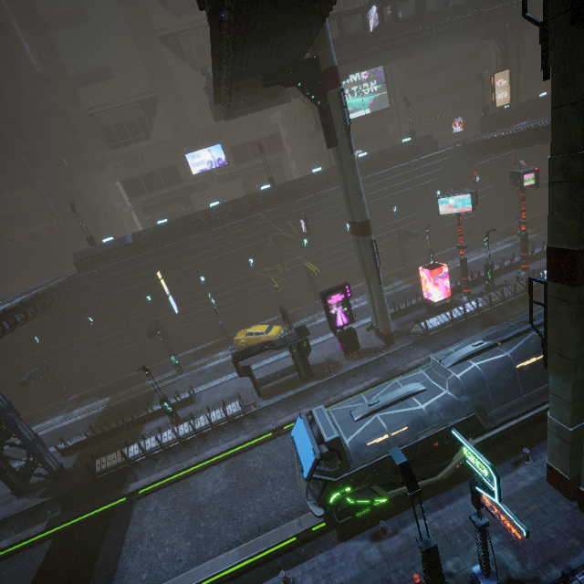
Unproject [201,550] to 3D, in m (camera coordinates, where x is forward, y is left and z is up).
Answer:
(14.65, 4.55, -12.98)

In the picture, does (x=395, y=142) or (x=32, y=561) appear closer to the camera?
(x=32, y=561)

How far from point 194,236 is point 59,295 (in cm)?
1401

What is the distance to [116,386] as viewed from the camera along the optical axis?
31.3 m

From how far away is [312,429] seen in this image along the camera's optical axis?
1227 cm

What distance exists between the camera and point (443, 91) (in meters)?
44.3

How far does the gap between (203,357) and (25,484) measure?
15626 millimetres

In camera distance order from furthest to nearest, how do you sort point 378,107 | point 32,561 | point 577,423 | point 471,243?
point 378,107, point 471,243, point 32,561, point 577,423

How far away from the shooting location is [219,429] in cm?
2084

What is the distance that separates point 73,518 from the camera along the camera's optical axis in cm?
1802

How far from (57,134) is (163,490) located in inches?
1821

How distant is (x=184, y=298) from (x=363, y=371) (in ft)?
68.0

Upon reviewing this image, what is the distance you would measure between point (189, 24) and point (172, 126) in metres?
12.4

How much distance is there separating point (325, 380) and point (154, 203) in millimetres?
36056

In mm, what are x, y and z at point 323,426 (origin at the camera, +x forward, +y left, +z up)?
(11859, -1279, -5466)

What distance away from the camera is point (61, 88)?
1527 inches

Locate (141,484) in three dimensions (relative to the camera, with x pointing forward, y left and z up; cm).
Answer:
(1869, 961, -1229)

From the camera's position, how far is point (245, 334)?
29.2 meters

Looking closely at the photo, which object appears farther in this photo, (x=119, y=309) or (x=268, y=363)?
(x=119, y=309)

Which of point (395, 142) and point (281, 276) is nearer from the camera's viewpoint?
point (281, 276)

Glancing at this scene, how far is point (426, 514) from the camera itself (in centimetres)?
1220

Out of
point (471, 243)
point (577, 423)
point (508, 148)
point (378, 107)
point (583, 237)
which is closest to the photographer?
point (583, 237)

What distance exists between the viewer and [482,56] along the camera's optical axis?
49094 millimetres
